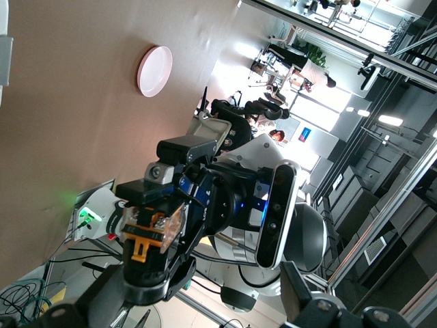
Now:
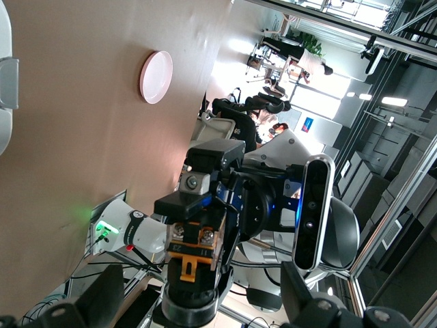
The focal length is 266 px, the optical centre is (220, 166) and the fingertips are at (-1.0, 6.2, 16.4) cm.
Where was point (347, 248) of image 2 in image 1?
[312, 253]
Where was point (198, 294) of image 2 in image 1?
[148, 274]
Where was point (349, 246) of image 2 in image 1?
[315, 251]
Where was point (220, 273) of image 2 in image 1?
[179, 261]
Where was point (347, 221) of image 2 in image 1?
[315, 226]
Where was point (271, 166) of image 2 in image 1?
[245, 167]
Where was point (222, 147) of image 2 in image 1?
[191, 143]
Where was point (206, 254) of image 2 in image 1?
[157, 237]
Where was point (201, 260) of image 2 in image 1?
[152, 243]
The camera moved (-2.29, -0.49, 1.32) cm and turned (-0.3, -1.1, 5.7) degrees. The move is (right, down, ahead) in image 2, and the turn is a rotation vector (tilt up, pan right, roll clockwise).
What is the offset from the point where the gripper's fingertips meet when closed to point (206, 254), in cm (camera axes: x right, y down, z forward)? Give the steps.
Match in image 1: (157, 237)
Lens distortion: small
Without the rotation = (157, 237) rotated by (0.3, 1.1, -5.7) degrees = (170, 241)
Shift in x = 170 - 206 = -36 px
Pixels from centre = 170 - 220 = -50 px
Depth = (focal length * move right - pixels from centre * move ahead) / shift = (266 * (-2.29) - (-50) * 1.32) / (-36) = (-609.14 - (-66)) / (-36) = -543.14 / (-36) = 15.1 cm
Right of the camera = (x - centre x) * depth / focal length = (206 - 220) * 15.1 / 266 = -0.8 cm
Down from the camera = (y - centre y) * depth / focal length = (254 - 166) * 15.1 / 266 = 5.0 cm
From the fingertips = (right, down, depth) - fingertips = (-0.8, 5.0, 15.1) - (-1.0, 6.2, 16.4) = (0.2, -1.2, -1.3) cm
Between the fingers? maybe
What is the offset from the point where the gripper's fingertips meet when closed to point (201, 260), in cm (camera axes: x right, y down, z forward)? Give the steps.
Match in image 1: (152, 243)
Lens distortion: small
Without the rotation = (152, 243) rotated by (0.3, 1.1, -5.7) degrees = (165, 247)
Shift in x = 165 - 201 = -36 px
Pixels from centre = 165 - 220 = -55 px
Depth = (focal length * move right - pixels from centre * move ahead) / shift = (266 * (-2.29) - (-55) * 1.32) / (-36) = (-609.14 - (-72.6)) / (-36) = -536.54 / (-36) = 14.9 cm
Right of the camera = (x - centre x) * depth / focal length = (201 - 220) * 14.9 / 266 = -1.1 cm
Down from the camera = (y - centre y) * depth / focal length = (260 - 166) * 14.9 / 266 = 5.3 cm
From the fingertips = (right, down, depth) - fingertips = (-1.1, 5.3, 14.9) - (-1.0, 6.2, 16.4) = (-0.1, -0.9, -1.5) cm
Between the fingers? maybe
